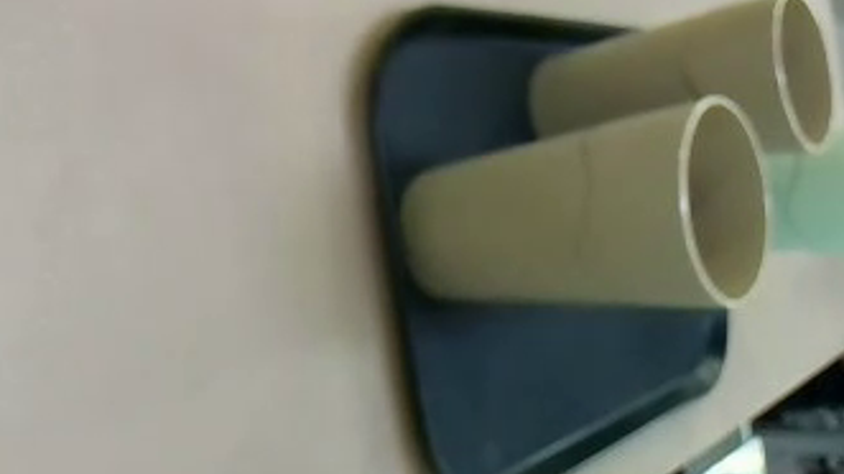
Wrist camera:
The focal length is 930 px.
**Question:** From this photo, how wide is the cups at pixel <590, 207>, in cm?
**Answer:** 7.4 centimeters

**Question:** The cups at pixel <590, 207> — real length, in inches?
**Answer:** 6.7 inches

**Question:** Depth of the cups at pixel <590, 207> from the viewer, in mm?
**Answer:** 368 millimeters

